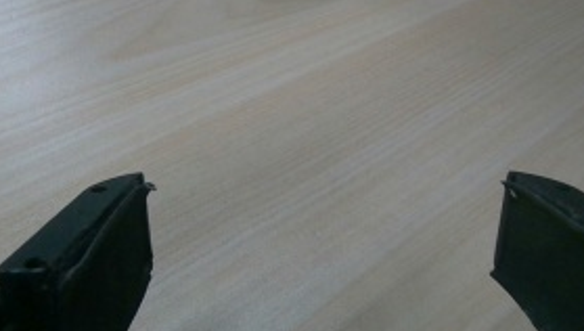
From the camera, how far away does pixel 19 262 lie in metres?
0.063

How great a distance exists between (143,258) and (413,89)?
0.136 m

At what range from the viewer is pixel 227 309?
124 mm

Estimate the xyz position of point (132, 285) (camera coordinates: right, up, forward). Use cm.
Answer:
(-3.0, -2.3, 8.6)

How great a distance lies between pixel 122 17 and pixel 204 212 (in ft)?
0.382

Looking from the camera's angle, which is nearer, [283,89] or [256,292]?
[256,292]

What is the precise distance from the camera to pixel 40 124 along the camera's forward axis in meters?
0.162

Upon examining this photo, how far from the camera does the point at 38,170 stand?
149mm

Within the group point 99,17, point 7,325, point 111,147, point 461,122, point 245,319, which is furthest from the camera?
point 99,17

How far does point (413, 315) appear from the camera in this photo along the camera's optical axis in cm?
12.6

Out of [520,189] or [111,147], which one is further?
[111,147]

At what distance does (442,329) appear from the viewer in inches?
4.89

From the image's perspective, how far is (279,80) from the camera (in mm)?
187

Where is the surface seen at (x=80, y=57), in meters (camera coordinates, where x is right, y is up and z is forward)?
(-0.088, 0.045, 0.187)

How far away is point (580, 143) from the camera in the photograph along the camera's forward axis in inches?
6.91

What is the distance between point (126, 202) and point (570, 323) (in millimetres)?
80

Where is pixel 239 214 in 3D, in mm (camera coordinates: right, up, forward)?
(-17, -16, 144)

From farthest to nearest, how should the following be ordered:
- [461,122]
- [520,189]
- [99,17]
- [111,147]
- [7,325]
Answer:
[99,17] → [461,122] → [111,147] → [520,189] → [7,325]

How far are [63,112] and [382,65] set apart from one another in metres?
0.129

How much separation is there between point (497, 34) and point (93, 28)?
0.189m

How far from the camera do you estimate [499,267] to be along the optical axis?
95mm

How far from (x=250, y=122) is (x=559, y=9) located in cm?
18.5

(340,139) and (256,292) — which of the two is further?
(340,139)
